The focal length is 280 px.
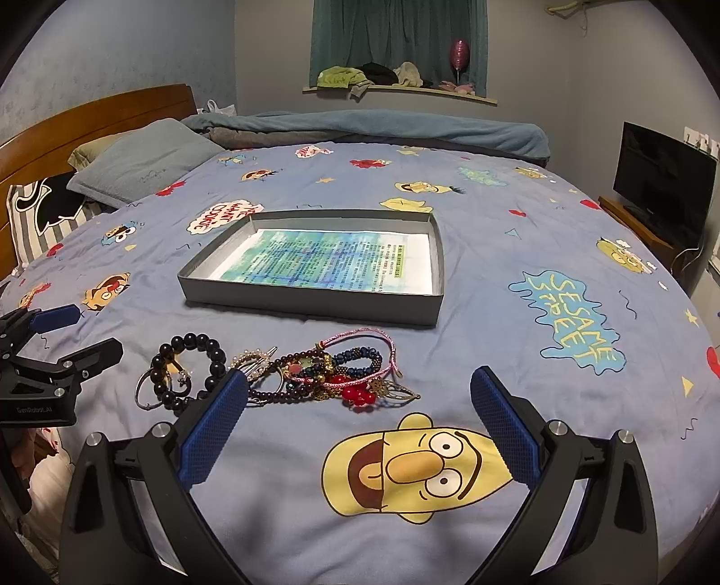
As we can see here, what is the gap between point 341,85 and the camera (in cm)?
176.1

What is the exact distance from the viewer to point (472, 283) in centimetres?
29.9

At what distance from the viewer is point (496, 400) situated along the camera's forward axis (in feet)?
0.279

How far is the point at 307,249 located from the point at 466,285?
0.706 ft

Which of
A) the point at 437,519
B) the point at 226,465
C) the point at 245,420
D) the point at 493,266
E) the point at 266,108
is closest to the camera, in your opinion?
the point at 437,519

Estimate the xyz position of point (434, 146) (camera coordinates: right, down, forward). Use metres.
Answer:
(0.336, -0.647, 1.046)

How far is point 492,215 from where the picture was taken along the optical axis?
0.462 meters

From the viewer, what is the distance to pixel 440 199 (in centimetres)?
52.5

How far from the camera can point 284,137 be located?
42.98 inches

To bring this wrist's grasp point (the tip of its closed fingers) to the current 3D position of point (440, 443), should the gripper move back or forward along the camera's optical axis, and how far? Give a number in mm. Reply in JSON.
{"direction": "forward", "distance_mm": 33}

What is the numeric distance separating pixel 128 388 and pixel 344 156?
906 mm

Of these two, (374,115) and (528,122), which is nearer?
(374,115)

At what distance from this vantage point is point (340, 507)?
135 mm

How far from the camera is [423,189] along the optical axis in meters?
0.578

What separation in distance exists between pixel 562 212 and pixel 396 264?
49.7 centimetres

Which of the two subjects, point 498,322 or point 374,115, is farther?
point 374,115

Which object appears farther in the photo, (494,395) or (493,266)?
(493,266)

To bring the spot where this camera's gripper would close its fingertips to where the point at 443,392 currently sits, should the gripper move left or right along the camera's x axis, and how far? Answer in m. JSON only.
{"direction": "right", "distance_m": 0.064}

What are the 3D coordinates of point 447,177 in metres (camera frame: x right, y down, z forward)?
(0.244, -0.317, 0.670)

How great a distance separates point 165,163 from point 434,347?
1142 mm

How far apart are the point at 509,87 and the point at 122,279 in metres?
2.667

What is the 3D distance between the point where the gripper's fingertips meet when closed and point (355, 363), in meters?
0.091

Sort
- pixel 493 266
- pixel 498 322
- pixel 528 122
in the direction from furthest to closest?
pixel 528 122
pixel 493 266
pixel 498 322

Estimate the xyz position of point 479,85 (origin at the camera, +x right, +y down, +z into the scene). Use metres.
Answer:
(1.021, -1.737, 1.631)

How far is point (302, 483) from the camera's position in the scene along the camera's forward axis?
0.146 meters

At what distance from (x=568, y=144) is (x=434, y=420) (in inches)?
106.94

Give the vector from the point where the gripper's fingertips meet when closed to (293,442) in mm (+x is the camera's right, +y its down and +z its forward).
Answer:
(-45, 64, 39)
